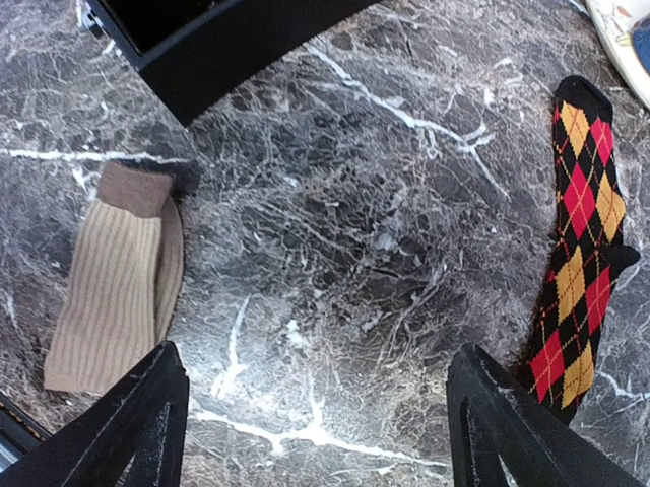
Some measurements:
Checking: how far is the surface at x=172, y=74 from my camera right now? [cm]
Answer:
15.9 centimetres
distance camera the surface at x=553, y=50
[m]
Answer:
0.227 metres
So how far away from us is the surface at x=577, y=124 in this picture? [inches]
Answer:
8.4 inches
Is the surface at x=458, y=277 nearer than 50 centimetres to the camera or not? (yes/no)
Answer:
Yes
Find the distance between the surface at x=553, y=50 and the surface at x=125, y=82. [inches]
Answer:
14.1 inches
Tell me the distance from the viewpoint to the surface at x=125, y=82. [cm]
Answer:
21.5 centimetres
